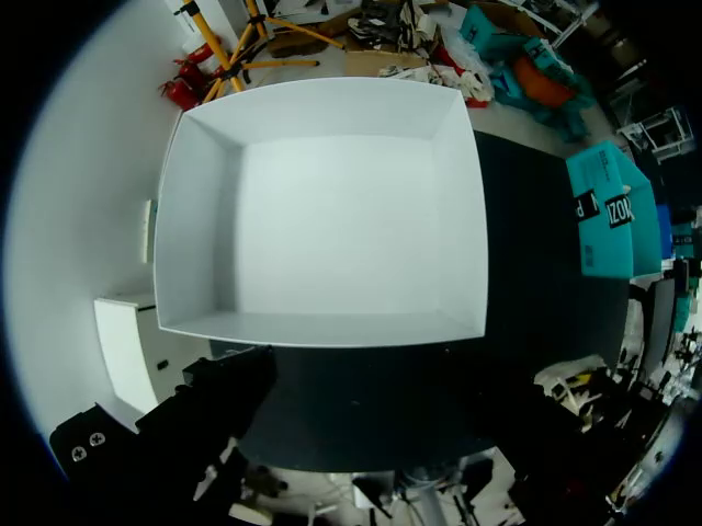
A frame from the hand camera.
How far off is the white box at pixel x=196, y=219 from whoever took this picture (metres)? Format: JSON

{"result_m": 0.287}

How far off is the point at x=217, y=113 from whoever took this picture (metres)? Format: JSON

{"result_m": 0.229}

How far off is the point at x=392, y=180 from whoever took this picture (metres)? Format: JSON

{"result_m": 0.342}

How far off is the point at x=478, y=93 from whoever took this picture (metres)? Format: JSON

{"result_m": 0.995}

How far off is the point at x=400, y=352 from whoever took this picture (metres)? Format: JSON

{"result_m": 0.347}

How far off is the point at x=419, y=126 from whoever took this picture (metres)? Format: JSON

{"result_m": 0.302}

